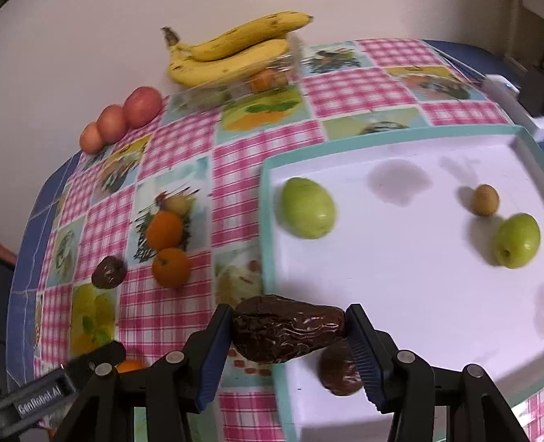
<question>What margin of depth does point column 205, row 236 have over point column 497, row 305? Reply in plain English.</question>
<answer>I'd say 11.1cm.</answer>
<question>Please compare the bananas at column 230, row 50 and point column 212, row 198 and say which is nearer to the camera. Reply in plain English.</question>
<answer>Point column 212, row 198 is nearer the lens.</answer>
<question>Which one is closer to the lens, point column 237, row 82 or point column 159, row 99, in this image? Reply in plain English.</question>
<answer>Closer: point column 237, row 82</answer>
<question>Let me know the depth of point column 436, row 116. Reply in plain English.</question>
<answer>Roughly 21.7cm.</answer>
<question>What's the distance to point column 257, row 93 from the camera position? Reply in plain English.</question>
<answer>Roughly 32.4cm from the viewpoint.</answer>
